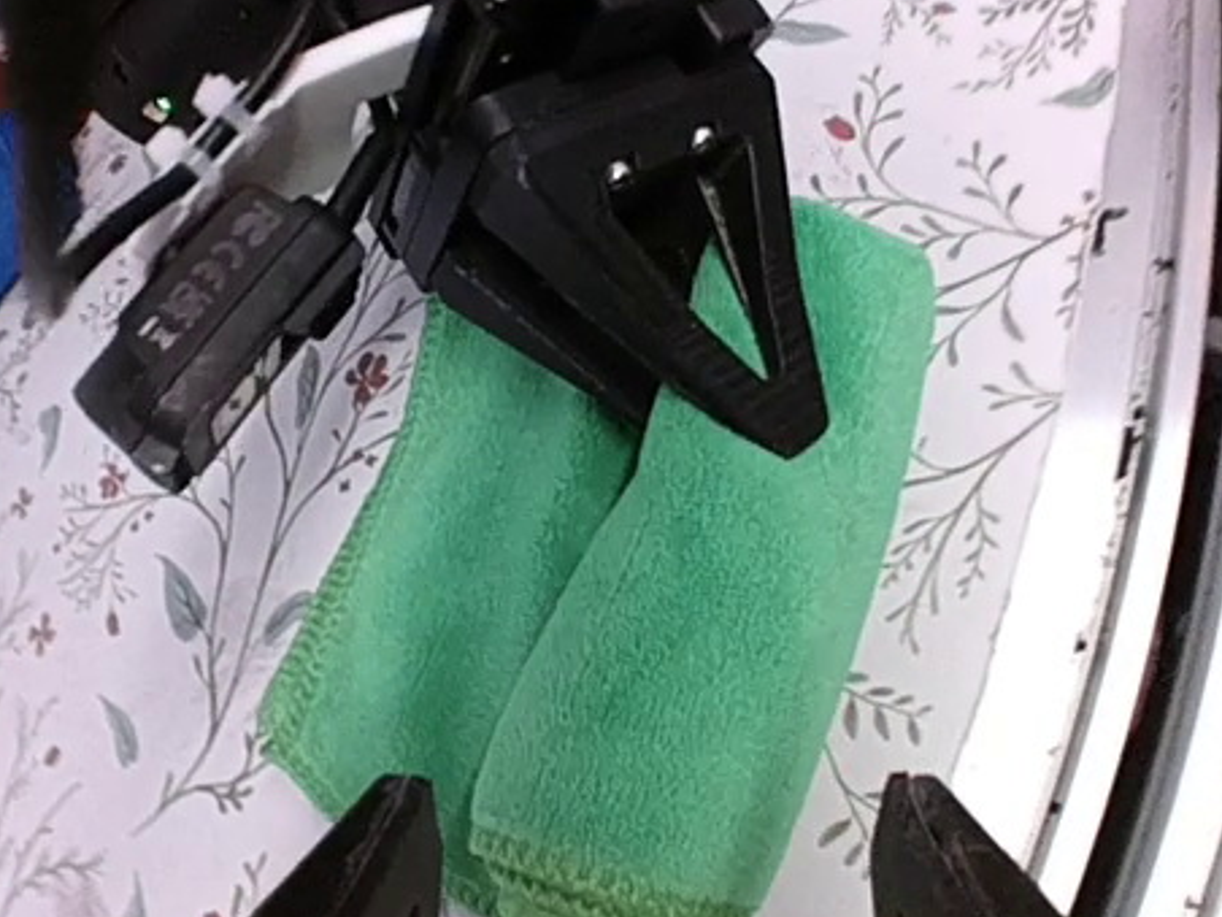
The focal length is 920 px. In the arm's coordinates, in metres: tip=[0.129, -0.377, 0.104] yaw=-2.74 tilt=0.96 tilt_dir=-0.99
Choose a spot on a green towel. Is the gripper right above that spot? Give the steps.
Green towel: pixel (642, 758)
Spot straight below the gripper: (744, 816)
Error right in the image ~ -0.016 m
Error up in the image ~ 0.010 m
Image right, in the arm's axes = (cos(yaw), sin(yaw)) = (cos(-2.74), sin(-2.74)) = (-0.920, -0.391)
Image up, in the arm's axes = (-sin(yaw), cos(yaw)) = (0.391, -0.920)
Move = error right * image right + error up * image up = -0.016 * (-0.920, -0.391) + 0.010 * (0.391, -0.920) = (0.019, -0.003) m
Goal = tip + move = (0.129, -0.377) + (0.019, -0.003) = (0.148, -0.380) m
Length of the move = sqrt(0.019**2 + (-0.003)**2) = 0.019 m
Lined up (within 0.02 m)? 0.019 < 0.02, so yes
